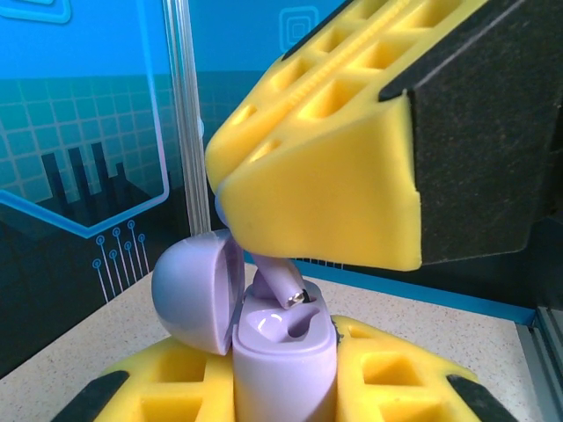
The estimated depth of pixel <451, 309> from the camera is 24.2 in.
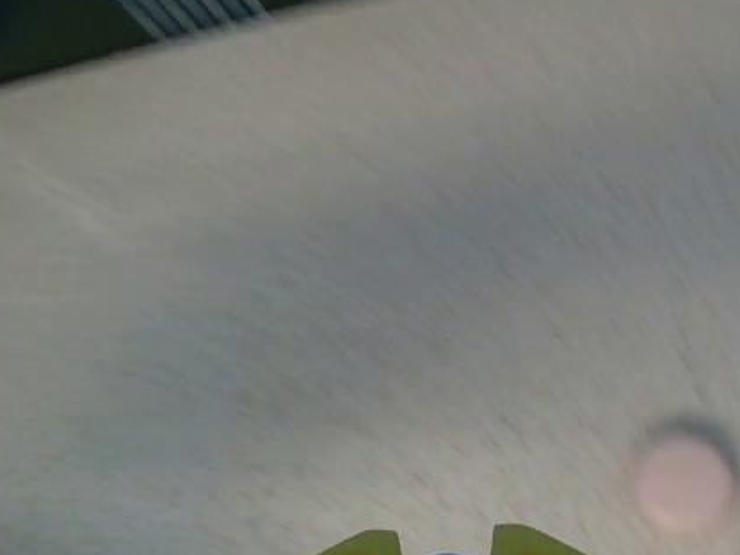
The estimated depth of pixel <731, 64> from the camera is 16.1 in.
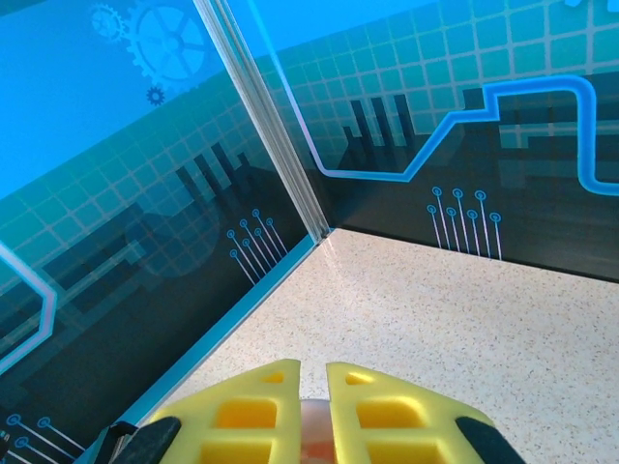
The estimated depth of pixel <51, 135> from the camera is 22.2 in.
